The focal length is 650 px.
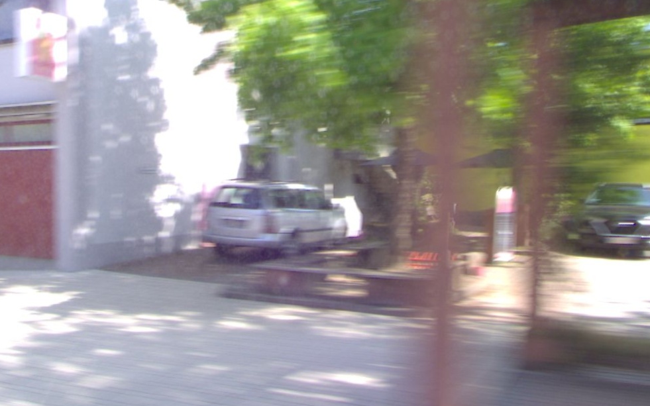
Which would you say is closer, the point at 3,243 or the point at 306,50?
the point at 306,50

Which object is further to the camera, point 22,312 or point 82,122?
point 82,122

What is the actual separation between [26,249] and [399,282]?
6868 millimetres

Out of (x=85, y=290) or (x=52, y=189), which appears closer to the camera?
(x=85, y=290)

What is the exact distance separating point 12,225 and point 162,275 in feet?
11.0

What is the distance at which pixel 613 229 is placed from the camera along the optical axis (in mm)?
15367

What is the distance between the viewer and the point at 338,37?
325 centimetres

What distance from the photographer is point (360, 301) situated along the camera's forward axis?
11.3ft

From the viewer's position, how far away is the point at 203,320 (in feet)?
23.8

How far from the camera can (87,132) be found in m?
11.6

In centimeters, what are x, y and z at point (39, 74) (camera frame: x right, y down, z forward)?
(-489, -211, 1076)

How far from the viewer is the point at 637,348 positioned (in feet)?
19.1

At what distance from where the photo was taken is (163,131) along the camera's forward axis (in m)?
13.6

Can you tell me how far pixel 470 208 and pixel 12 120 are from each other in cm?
927

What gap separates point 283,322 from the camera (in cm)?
721

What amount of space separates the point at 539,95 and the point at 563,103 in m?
0.45

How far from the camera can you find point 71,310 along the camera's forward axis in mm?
8024

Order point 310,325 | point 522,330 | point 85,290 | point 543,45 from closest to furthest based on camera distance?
1. point 543,45
2. point 522,330
3. point 310,325
4. point 85,290

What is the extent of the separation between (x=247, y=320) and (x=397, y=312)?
6.32 ft

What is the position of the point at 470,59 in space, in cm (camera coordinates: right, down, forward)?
(118, -113, 555)

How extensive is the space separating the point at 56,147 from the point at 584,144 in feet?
53.3

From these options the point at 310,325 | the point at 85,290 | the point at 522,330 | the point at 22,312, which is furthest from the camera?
the point at 85,290

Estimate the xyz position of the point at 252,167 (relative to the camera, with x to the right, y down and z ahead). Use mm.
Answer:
(-1939, -894, 17243)
